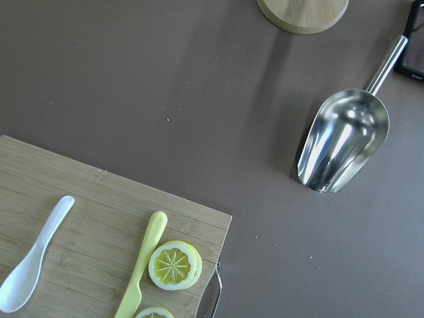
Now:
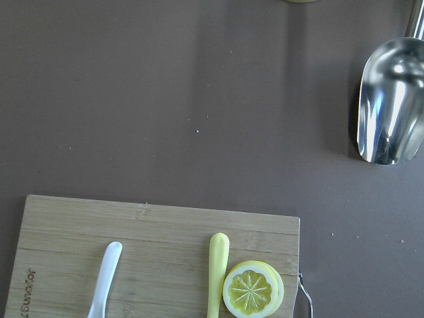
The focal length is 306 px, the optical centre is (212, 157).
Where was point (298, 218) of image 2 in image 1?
[230, 217]
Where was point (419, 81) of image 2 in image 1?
[364, 129]
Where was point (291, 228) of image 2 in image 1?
[222, 223]
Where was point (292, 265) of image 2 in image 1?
[214, 253]
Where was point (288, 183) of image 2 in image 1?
[232, 185]
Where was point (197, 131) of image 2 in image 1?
[168, 119]
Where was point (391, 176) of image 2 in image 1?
[319, 202]
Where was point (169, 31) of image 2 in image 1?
[167, 23]
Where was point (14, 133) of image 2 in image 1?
[2, 76]
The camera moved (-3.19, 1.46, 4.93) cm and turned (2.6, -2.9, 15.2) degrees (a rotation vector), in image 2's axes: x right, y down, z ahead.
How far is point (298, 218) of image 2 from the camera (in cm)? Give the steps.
Match in image 1: (230, 217)
Lens distortion: small
Without the rotation = (230, 217) rotated by (-2.6, 2.9, -15.2) degrees = (263, 223)
Shift in x = 263 - 298 = -35 px
Pixels from centre = 263 - 212 = 51 px
Depth = (focal length * move right - pixels from centre * move ahead) / shift = (306 * (-3.19) - 51 * 4.93) / (-35) = (-976.14 - 251.43) / (-35) = -1227.57 / (-35) = 35.1 cm
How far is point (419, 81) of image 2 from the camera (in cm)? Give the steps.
Match in image 1: (364, 129)
Lens distortion: small
Without the rotation = (364, 129) rotated by (-2.6, 2.9, -15.2) degrees = (371, 101)
Shift in x = 371 - 419 = -48 px
Pixels from centre = 371 - 212 = 159 px
Depth = (focal length * move right - pixels from centre * move ahead) / shift = (306 * (-3.19) - 159 * 4.93) / (-48) = (-976.14 - 783.87) / (-48) = -1760.01 / (-48) = 36.7 cm
